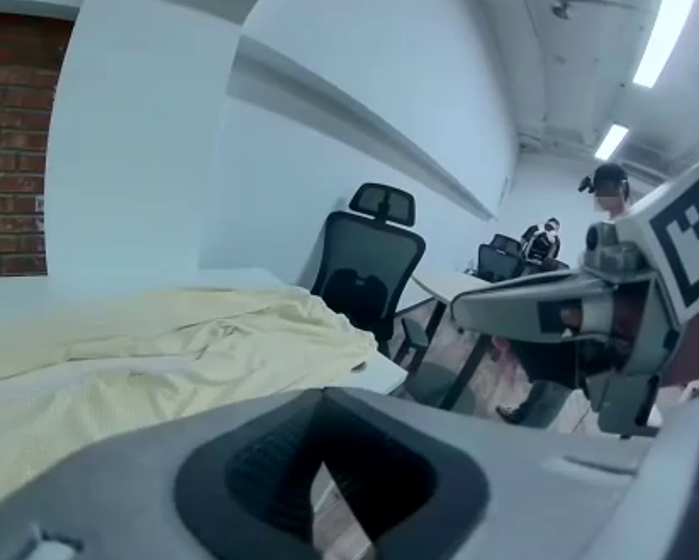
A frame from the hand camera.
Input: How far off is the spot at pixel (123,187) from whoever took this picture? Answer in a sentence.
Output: The camera is 0.455 meters from the spot at pixel (123,187).
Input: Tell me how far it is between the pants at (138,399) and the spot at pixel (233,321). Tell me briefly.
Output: Roughly 0.245 meters.
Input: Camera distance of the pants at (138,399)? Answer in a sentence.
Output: I'd say 0.266 meters.
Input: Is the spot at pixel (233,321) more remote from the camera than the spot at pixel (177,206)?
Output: Nope
